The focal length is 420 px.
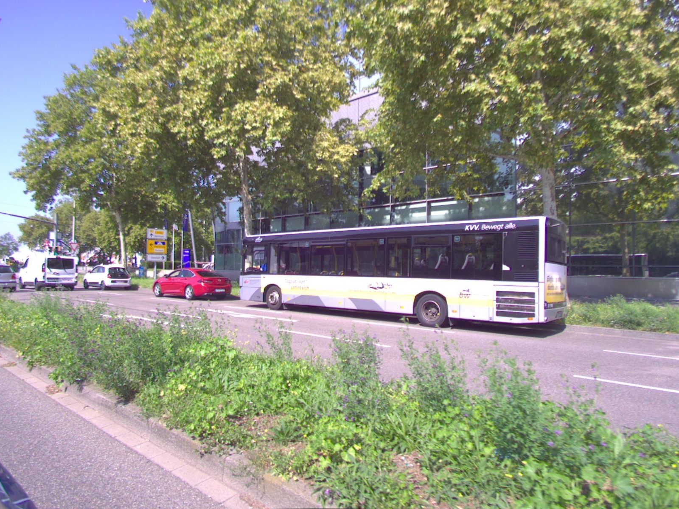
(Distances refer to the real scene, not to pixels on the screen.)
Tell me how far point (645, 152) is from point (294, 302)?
448 inches

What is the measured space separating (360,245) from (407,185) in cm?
293

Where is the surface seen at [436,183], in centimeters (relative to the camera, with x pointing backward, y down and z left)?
(-1833, -299, -415)

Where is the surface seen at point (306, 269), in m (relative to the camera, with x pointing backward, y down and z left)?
(-15.81, 0.53, 1.23)

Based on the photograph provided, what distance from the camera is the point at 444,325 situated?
10.9 meters

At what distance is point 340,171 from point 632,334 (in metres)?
15.3

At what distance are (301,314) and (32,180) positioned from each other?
89.1 feet

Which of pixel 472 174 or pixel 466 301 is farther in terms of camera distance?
pixel 472 174

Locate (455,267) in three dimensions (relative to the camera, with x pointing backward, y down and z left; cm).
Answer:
(-1070, 33, -288)

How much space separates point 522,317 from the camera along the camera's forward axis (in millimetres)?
9896

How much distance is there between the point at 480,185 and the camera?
1835 centimetres

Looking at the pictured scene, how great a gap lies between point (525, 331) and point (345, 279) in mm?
5045

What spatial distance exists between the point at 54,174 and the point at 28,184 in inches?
70.3

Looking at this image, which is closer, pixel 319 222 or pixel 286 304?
pixel 286 304

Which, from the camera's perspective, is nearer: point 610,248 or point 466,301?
point 466,301

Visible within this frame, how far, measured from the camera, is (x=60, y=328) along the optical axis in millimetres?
7522

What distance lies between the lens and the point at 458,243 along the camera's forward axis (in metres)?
13.1

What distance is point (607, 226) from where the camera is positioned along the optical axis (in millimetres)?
20377

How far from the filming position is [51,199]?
32165 mm

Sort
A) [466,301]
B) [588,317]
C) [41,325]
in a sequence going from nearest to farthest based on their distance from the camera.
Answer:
[41,325]
[466,301]
[588,317]

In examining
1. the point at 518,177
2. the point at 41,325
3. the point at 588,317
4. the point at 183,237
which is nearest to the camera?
the point at 41,325

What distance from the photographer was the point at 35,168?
1130 inches

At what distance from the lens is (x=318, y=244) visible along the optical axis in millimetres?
13623
